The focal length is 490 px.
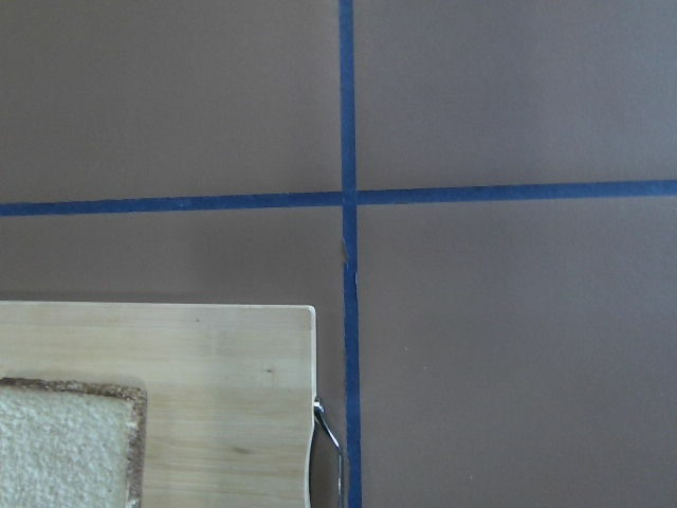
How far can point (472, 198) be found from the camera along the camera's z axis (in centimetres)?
33.6

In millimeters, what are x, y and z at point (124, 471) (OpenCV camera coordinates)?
(-153, 156, 346)

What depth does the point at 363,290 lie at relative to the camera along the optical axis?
0.34m

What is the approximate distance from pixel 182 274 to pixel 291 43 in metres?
0.18

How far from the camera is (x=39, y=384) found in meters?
0.35

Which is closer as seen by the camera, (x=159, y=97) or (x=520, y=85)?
(x=520, y=85)

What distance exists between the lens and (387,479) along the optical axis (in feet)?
1.11

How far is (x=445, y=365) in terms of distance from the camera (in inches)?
13.25

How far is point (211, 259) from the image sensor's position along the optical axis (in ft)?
1.17

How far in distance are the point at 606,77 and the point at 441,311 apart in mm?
192

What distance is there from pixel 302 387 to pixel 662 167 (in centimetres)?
28.3

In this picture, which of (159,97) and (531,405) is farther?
(159,97)

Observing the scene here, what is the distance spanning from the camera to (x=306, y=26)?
1.155 ft

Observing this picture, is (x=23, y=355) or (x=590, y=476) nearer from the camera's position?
(x=590, y=476)

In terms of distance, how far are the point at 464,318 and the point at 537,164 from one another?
115 mm

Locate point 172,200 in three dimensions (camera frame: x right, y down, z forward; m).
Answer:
(-0.123, -0.038, 0.361)

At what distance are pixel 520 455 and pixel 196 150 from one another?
1.025ft

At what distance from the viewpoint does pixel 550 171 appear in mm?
331

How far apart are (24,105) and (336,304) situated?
28.6 cm

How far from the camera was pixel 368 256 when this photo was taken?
344mm

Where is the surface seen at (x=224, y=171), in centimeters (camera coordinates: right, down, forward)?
(-8.4, -5.9, 35.7)
